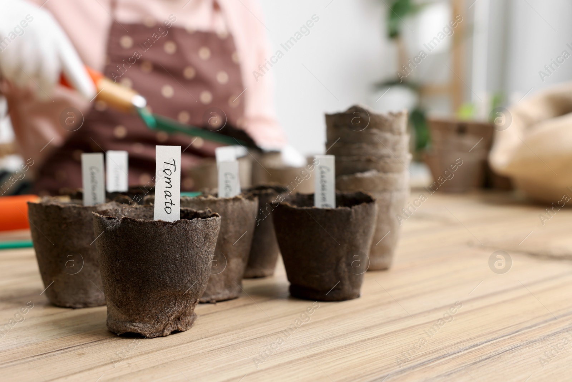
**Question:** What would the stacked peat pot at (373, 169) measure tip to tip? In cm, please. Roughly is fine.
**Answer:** ~16 cm

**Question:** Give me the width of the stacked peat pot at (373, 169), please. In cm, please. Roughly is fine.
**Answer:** ~7 cm

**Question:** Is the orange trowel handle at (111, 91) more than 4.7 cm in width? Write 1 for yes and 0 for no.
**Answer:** 0

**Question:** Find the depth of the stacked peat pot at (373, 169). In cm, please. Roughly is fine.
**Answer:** ~72 cm

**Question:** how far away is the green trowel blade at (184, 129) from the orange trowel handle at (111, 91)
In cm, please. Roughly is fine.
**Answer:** ~11 cm

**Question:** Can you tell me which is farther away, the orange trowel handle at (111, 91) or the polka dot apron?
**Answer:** The polka dot apron

